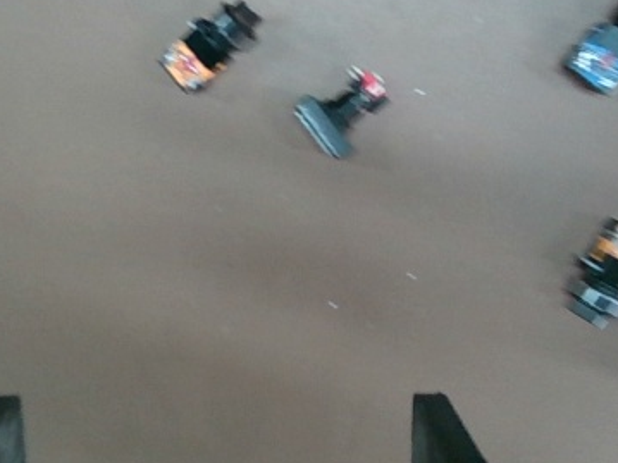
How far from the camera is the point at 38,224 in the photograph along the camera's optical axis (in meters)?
0.555

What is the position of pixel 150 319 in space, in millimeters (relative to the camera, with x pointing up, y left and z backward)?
(-75, 136, -571)

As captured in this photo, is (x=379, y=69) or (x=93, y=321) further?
(x=93, y=321)

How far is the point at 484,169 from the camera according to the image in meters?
0.515

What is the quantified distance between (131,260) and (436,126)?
0.272 metres

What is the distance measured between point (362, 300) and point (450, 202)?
0.106 m

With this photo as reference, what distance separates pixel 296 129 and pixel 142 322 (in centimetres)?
21.4

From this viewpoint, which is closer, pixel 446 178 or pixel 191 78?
pixel 191 78

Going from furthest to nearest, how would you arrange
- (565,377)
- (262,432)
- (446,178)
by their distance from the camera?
1. (262,432)
2. (565,377)
3. (446,178)

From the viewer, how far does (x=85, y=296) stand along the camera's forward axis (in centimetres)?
57.1

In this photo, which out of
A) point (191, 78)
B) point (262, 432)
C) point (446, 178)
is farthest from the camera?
point (262, 432)

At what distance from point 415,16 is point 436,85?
0.053m

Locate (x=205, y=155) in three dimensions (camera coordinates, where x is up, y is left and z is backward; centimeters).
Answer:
(6.1, 8.3, -52.8)

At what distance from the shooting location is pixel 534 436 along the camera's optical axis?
0.573m

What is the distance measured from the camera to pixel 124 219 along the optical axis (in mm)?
548

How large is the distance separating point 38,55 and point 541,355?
1.541 feet

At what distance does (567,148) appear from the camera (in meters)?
0.507

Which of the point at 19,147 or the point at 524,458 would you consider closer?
the point at 19,147

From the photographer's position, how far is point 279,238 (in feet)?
1.779

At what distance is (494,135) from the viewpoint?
507 millimetres

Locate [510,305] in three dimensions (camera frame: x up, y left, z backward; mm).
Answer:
(-57, -158, -544)

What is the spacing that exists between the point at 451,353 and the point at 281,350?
0.456ft

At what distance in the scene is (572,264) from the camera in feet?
1.740
